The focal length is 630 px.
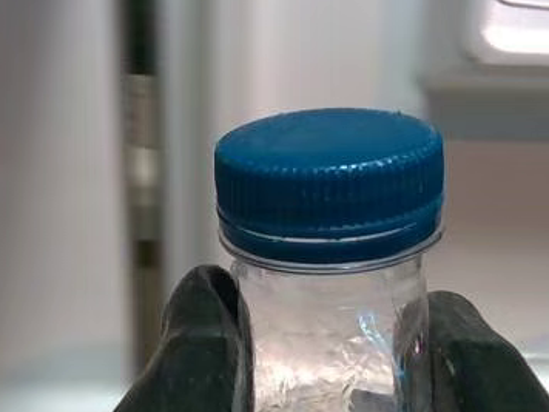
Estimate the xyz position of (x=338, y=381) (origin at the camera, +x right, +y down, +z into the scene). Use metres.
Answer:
(0.008, 0.023, 0.080)

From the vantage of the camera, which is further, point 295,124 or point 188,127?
point 188,127

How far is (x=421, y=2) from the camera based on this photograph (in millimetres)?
320

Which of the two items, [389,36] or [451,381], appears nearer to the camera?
[451,381]

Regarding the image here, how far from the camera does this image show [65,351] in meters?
0.394

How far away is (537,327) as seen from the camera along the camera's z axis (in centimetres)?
36.7

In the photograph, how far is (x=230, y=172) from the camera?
3.03 inches

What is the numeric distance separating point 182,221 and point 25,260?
0.101 metres

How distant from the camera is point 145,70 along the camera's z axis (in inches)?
13.76

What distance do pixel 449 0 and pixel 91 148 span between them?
20.4 centimetres

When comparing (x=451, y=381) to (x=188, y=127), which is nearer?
(x=451, y=381)

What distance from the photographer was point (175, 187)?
369 millimetres

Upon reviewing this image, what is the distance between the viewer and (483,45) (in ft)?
0.967

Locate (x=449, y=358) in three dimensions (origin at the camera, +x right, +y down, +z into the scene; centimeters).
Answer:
(2.1, 1.8, 7.3)

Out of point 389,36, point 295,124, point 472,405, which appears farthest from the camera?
point 389,36

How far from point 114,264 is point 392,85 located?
0.188 metres

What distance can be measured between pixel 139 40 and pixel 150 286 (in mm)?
141

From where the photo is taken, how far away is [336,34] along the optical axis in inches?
13.29

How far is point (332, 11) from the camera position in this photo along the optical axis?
1.099 ft

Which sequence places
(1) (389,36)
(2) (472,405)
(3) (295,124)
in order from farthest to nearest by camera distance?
1. (1) (389,36)
2. (3) (295,124)
3. (2) (472,405)

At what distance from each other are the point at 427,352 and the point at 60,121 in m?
0.318

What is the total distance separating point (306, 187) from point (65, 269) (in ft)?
1.111

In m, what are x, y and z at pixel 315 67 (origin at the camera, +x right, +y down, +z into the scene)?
(0.022, -0.074, 0.346)
